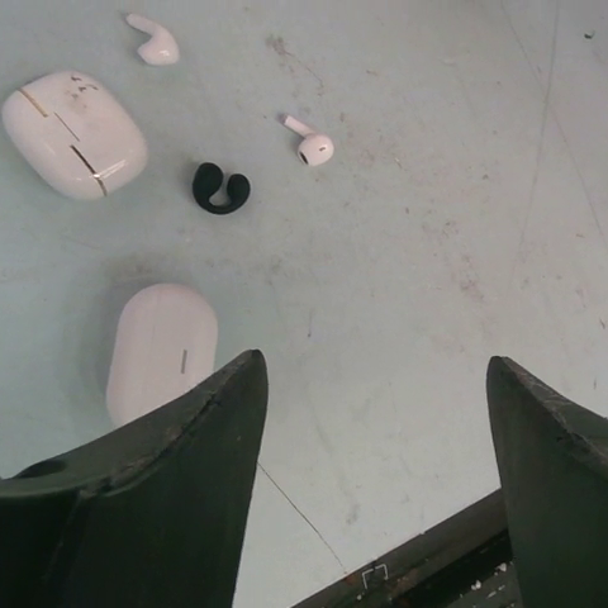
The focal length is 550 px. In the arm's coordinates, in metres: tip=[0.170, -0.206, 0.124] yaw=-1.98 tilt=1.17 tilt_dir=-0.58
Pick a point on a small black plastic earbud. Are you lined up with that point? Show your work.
Small black plastic earbud: pixel (208, 183)
Spot straight below the gripper: (278, 400)
Offset right in the image ≈ -0.040 m
Offset up in the image ≈ 0.098 m
Image right, in the arm's axes = (cos(yaw), sin(yaw)) = (cos(-1.98), sin(-1.98)) = (-0.398, -0.917)
Image up, in the arm's axes = (-sin(yaw), cos(yaw)) = (0.917, -0.398)
Move = offset right * image right + offset up * image up = -0.040 * (-0.398, -0.917) + 0.098 * (0.917, -0.398) = (0.106, -0.002) m
Goal = tip + move = (0.170, -0.206) + (0.106, -0.002) = (0.276, -0.208) m
Length of the move = sqrt(0.106^2 + (-0.002)^2) = 0.106 m
Lined up (within 0.02 m)? 0.106 >= 0.02, so no
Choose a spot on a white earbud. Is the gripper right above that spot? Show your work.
White earbud: pixel (316, 148)
Spot straight below the gripper: (278, 400)
Offset right in the image ≈ 0.010 m
Offset up in the image ≈ 0.127 m
Image right, in the arm's axes = (cos(yaw), sin(yaw)) = (cos(-1.98), sin(-1.98)) = (-0.398, -0.917)
Image up, in the arm's axes = (-sin(yaw), cos(yaw)) = (0.917, -0.398)
Move = offset right * image right + offset up * image up = 0.010 * (-0.398, -0.917) + 0.127 * (0.917, -0.398) = (0.112, -0.060) m
Goal = tip + move = (0.170, -0.206) + (0.112, -0.060) = (0.282, -0.266) m
Length of the move = sqrt(0.112^2 + (-0.060)^2) = 0.127 m
Lined up (within 0.02 m)? 0.127 >= 0.02, so no
